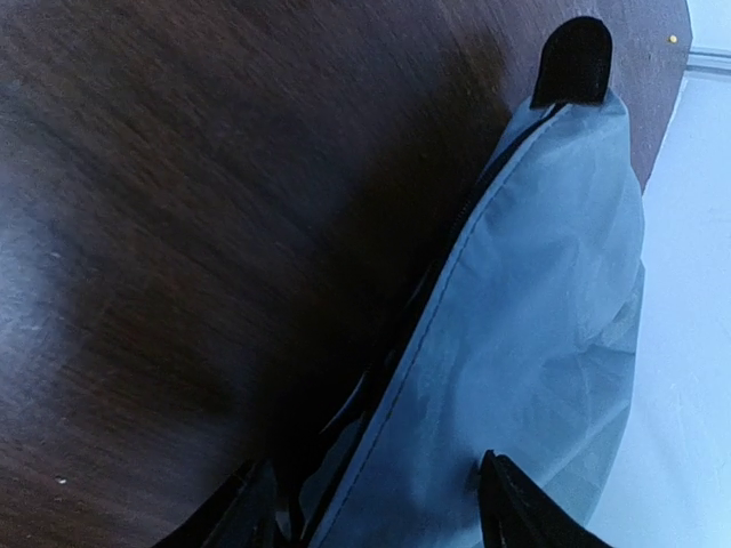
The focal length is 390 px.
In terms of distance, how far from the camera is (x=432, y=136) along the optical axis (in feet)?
0.367

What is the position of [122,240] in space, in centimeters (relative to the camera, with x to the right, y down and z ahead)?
(-5.4, -0.7, 7.2)

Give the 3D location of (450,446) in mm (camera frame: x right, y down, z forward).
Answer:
(21, 47, 95)

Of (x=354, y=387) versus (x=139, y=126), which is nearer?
(x=139, y=126)

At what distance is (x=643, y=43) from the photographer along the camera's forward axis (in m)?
0.192

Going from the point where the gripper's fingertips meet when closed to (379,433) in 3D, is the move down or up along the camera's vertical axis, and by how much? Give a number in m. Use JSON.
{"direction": "up", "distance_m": 0.018}

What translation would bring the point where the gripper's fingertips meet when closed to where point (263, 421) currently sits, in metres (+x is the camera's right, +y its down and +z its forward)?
(-0.034, -0.009, 0.017)

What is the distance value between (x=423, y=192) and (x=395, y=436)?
0.071 m

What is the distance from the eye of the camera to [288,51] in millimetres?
80

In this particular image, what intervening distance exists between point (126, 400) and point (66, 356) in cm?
2.0

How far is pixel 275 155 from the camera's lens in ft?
0.286

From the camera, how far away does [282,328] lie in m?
0.103

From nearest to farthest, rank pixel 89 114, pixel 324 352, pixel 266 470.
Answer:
pixel 89 114
pixel 266 470
pixel 324 352

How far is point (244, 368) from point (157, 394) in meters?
0.026

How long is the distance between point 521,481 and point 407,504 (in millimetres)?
29

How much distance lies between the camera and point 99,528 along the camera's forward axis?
84 millimetres

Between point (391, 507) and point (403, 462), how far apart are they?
12mm

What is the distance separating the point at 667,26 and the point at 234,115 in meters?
0.368

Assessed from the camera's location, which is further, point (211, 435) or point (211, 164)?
point (211, 435)

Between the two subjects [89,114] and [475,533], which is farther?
[475,533]

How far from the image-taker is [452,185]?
0.123 m

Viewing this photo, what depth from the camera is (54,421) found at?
2.78 inches

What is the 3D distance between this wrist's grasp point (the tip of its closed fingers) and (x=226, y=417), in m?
0.046

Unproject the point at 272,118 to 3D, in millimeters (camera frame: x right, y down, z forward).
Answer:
(-23, -36, 83)

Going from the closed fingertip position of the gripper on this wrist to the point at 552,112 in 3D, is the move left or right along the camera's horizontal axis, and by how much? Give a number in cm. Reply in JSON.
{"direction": "right", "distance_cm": 5.5}

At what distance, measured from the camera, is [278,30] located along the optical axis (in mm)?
76

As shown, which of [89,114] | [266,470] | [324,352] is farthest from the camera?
[324,352]
